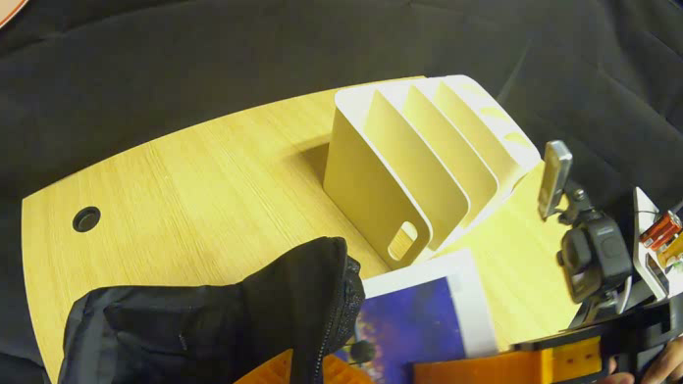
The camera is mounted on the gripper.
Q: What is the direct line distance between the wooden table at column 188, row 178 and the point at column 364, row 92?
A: ~0.329 meters
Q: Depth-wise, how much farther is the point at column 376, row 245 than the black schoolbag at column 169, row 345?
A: ~0.203 meters
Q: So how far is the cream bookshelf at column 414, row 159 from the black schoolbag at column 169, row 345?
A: ~0.416 meters
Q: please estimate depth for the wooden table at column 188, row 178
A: ~0.493 meters
